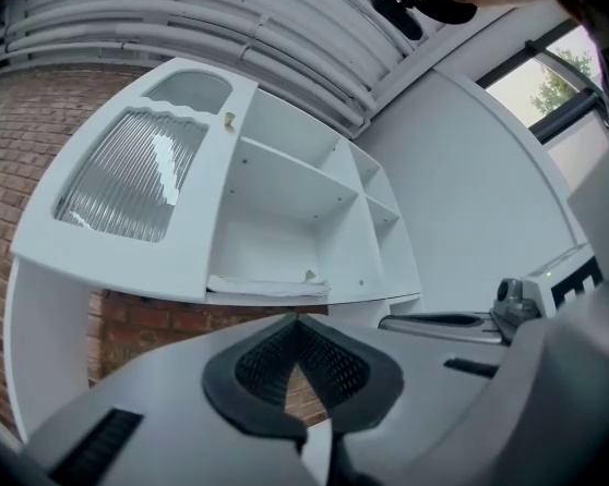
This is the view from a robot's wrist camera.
**Camera-to-point at column 264, row 171 range? [m] Roughly is fine. Number only.**
0.39

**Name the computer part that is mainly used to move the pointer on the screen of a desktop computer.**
A mouse is mainly used to move the pointer on a desktop computer.

**i need the depth for the point at column 350, row 94
[m] Roughly is fine. Number only.**
0.88

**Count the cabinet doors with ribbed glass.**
There is one cabinet door with ribbed glass.

**What is the range offset of the point at column 373, row 106 behind the point @ column 267, row 286? [m] Roughly is fine. Number only.**
0.74

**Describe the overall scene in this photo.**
A wide-angle view looks past a gripper with dark, textured fingertips towards a white cabinet with open compartments and a ribbed glass door. A brick wall is behind the cabinet, and white pipes or ridges run across the ceiling. A window at the upper right shows some green leaves outside.

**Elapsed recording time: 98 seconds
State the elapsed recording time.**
The elapsed recording time is 98 seconds.

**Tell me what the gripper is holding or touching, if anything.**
The gripper doesn't appear to be holding anything.

**Is the point at column 315, row 92 located more distant from the camera compared to the point at column 345, row 312? (yes/no)**
yes

